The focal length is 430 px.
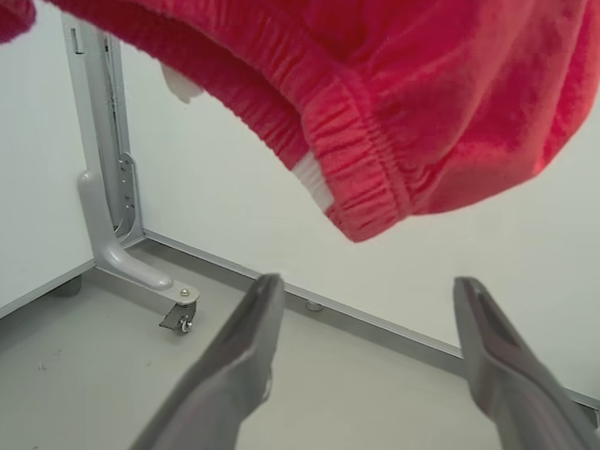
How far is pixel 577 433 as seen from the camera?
2.25 inches

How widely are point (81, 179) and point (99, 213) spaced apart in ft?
0.223

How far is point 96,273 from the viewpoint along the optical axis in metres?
0.903

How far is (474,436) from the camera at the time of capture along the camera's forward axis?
63.4cm

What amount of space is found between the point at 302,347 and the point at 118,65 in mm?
607

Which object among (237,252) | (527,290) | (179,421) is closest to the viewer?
(179,421)

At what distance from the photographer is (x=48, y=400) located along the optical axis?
662 millimetres

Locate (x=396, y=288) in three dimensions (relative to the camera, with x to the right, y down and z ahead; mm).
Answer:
(172, 111, 725)

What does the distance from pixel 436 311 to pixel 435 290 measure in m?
0.042

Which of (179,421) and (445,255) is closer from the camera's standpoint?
(179,421)

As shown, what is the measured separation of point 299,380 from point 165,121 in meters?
0.528

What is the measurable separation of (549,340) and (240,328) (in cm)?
69.2

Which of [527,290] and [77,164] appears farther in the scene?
[77,164]

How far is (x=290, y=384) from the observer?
0.717 metres

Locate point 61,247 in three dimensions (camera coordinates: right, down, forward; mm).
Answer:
(-408, 42, 784)

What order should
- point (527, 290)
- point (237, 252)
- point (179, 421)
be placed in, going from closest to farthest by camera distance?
point (179, 421) < point (527, 290) < point (237, 252)

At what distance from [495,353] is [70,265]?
863 millimetres

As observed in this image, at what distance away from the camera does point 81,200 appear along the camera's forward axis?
2.603 ft

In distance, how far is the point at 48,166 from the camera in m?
0.728

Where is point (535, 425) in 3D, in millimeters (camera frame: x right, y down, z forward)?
(38, 32, 61)

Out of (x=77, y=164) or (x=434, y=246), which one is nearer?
(x=434, y=246)

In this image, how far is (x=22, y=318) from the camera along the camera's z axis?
82.1 cm

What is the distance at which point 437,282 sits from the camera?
26.81 inches
